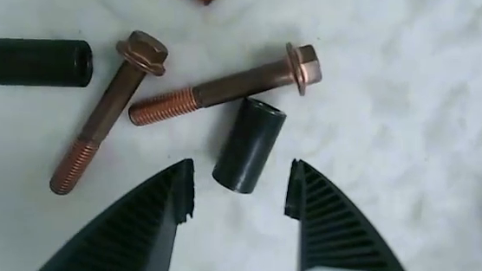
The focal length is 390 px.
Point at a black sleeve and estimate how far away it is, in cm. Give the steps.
Location: (249, 138)
Edge pixels: (230, 188), (266, 104)
Span in pixels = √((266 - 230)² + (188 - 104)²) = 91 px
True span ≈ 3.5 cm
Depth = focal length × true span / span in pixels = 390 × 3.5 / 91 = 15.0 cm
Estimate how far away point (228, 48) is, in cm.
15.2
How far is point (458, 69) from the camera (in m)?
0.149
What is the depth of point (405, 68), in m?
0.150
